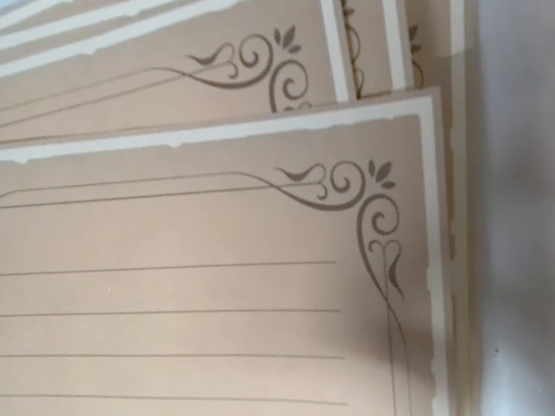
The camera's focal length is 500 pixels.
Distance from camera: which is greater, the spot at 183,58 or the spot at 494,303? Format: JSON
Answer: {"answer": "spot at 183,58"}
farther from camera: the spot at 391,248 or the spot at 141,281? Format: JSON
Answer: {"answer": "spot at 141,281"}
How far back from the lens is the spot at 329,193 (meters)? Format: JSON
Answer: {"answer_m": 0.126}
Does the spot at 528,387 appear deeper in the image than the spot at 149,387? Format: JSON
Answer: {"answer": false}
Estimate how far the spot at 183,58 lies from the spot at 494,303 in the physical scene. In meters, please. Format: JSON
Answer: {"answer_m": 0.098}
